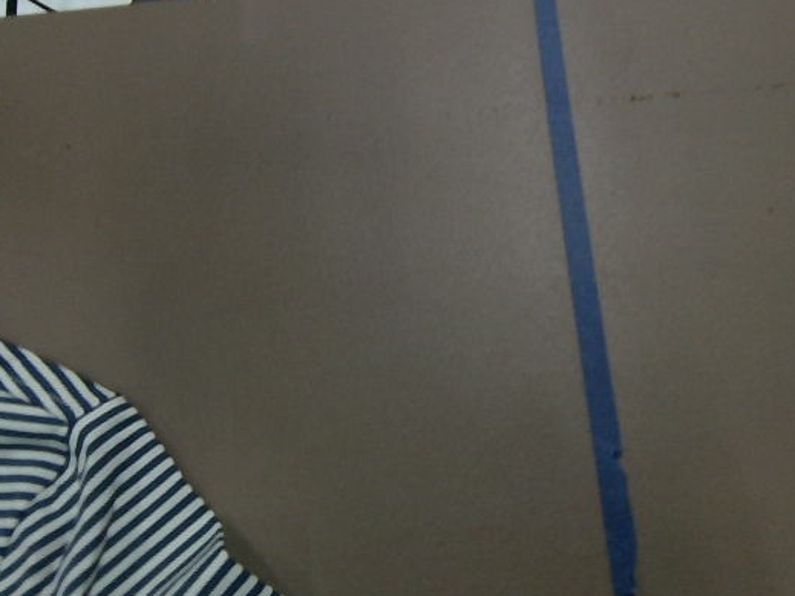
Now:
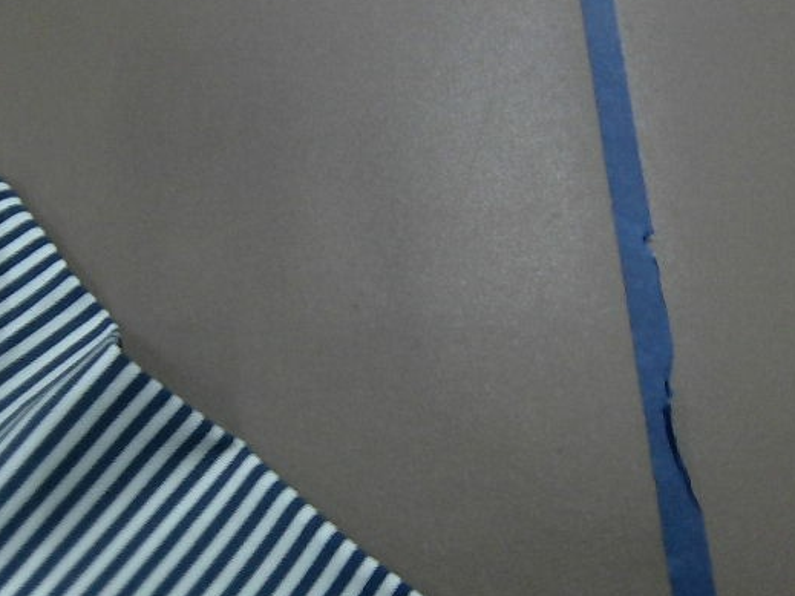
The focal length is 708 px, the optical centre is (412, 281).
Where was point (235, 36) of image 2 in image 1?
[301, 281]
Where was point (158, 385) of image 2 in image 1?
[255, 578]
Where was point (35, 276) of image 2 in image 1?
[160, 484]
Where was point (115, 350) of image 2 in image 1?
[224, 554]
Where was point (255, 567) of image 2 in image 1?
out of view
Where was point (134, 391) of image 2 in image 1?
[238, 584]
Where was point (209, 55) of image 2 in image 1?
[282, 299]
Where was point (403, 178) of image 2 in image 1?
[431, 402]
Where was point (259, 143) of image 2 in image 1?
[322, 372]
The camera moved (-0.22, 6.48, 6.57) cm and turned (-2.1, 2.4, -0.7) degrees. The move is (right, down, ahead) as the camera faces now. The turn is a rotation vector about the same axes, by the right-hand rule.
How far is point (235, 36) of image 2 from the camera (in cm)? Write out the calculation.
Match in image 1: (301, 281)
Lens distortion: small
With the camera's turn undone = (301, 281) rotated by (2.1, -2.4, 0.7) degrees = (270, 253)
Disparity in y = 253 - 36 = 217 px
Pixels from centre = 253 - 281 = -28 px
Depth = (focal length * move down - pixels from centre * move ahead) / disparity = (708 * 6.48 - (-28) * 6.57) / 217 = (4587.84 - (-183.96)) / 217 = 4771.8 / 217 = 22.0 cm
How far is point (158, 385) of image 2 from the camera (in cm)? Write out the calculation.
Match in image 1: (255, 578)
Lens distortion: small
With the camera's turn undone = (255, 578) rotated by (2.1, -2.4, 0.7) degrees = (223, 549)
Disparity in y = 549 - 385 = 164 px
Pixels from centre = 549 - 281 = 268 px
Depth = (focal length * move down - pixels from centre * move ahead) / disparity = (708 * 6.48 - 268 * 6.57) / 164 = (4587.84 - 1760.76) / 164 = 2827.08 / 164 = 17.2 cm
